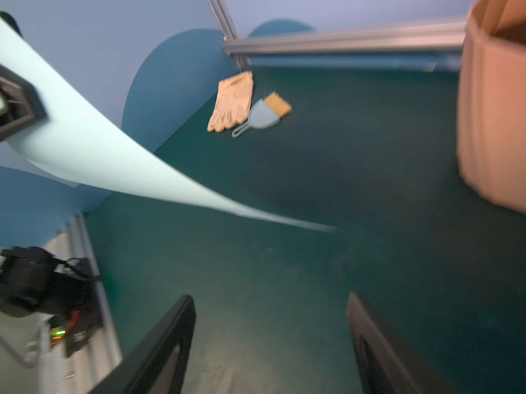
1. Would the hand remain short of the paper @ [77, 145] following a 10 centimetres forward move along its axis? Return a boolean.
false
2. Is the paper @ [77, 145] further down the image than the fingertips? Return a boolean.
False.
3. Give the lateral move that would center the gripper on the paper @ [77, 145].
About 0.116 metres to the left, I think.
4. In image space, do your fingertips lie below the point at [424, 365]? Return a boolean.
False.
